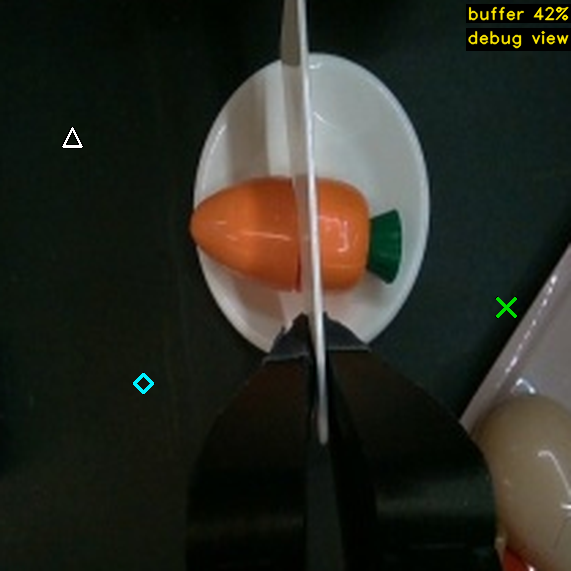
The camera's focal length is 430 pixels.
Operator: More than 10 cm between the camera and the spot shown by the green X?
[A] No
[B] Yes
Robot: B
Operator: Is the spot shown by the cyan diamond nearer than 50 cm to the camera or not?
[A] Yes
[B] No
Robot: A
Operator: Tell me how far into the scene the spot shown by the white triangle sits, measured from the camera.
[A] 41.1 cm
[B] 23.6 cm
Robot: B
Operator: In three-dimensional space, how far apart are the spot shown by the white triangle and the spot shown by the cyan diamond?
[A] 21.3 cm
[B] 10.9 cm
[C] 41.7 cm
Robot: B
